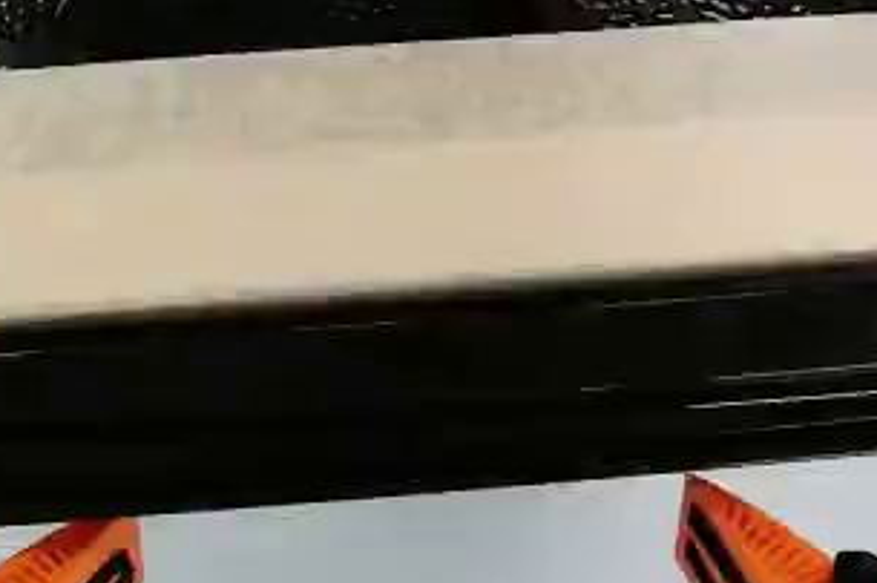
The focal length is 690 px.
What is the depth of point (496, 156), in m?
0.14
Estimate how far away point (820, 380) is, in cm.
14.3
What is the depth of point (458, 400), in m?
0.14
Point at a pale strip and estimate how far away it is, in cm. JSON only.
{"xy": [33, 196], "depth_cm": 13.2}
